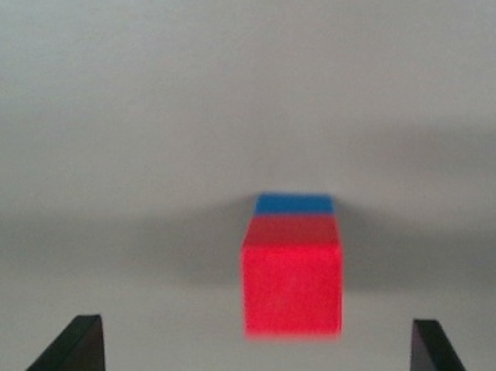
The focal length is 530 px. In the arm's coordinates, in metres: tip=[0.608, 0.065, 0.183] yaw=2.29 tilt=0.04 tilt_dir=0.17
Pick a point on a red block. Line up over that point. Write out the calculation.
Red block: pixel (292, 253)
Where the gripper would land: (282, 202)
Error right in the picture ≈ 0.008 m
Error up in the picture ≈ -0.008 m
Picture right, in the arm's axes = (cos(yaw), sin(yaw)) = (cos(2.29), sin(2.29)) = (-0.659, 0.752)
Picture up, in the arm's axes = (-sin(yaw), cos(yaw)) = (-0.752, -0.659)
Move = error right · picture right + error up · picture up = 0.008 · (-0.659, 0.752) + (-0.008) · (-0.752, -0.659) = (0.001, 0.011) m
New position = tip + move = (0.608, 0.065) + (0.001, 0.011) = (0.609, 0.076) m
Length of the move = √(0.001² + 0.011²) = 0.011 m
Already lined up (within 0.02 m)? 0.011 < 0.02, so yes
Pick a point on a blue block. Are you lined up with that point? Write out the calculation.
Blue block: pixel (271, 203)
Where the gripper would land: (282, 202)
Error right in the picture ≈ -0.007 m
Error up in the picture ≈ -0.003 m
Picture right, in the arm's axes = (cos(yaw), sin(yaw)) = (cos(2.29), sin(2.29)) = (-0.659, 0.752)
Picture up, in the arm's axes = (-sin(yaw), cos(yaw)) = (-0.752, -0.659)
Move = error right · picture right + error up · picture up = -0.007 · (-0.659, 0.752) + (-0.003) · (-0.752, -0.659) = (0.007, -0.003) m
New position = tip + move = (0.608, 0.065) + (0.007, -0.003) = (0.615, 0.062) m
Length of the move = √(0.007² + (-0.003)²) = 0.008 m
Lined up (within 0.02 m)? 0.008 < 0.02, so yes
